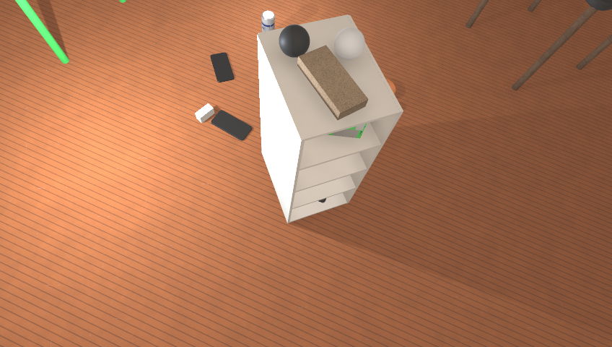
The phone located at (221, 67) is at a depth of 146.8 cm.
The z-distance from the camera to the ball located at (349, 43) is 75.1 cm.
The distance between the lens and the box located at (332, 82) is 74.2 cm.
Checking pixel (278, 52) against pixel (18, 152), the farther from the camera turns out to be pixel (18, 152).
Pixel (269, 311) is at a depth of 111.4 cm.
